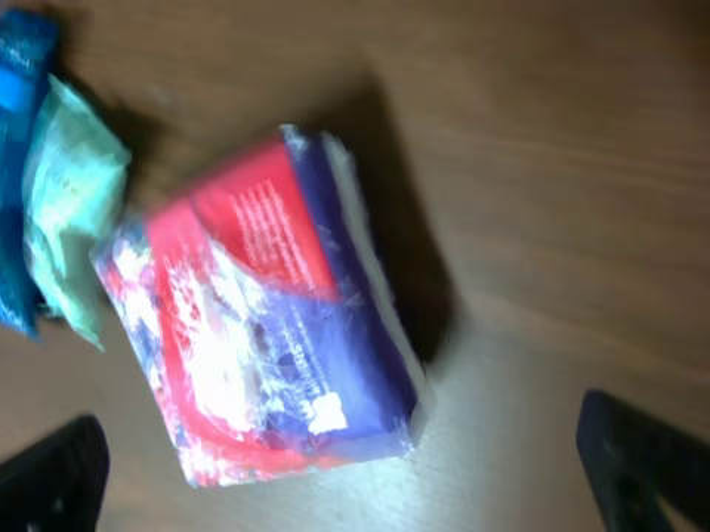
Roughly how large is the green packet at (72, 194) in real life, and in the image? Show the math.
True size ~ 12.3 cm
Edge pixels: (53, 315), (87, 103)
Size in pixels = sqrt((87 - 53)**2 + (315 - 103)**2) = 215 px
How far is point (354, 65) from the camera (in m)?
0.217
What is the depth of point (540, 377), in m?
0.224
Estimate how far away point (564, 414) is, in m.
0.224
